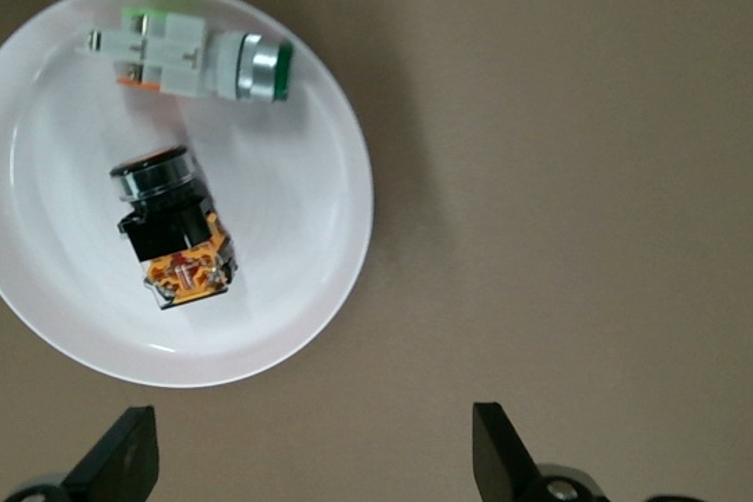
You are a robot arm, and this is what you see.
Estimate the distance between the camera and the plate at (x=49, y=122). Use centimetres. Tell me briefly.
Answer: Around 24.5 cm.
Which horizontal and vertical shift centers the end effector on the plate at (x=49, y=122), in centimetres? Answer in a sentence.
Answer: The offset is 12.6 cm left and 9.4 cm up.
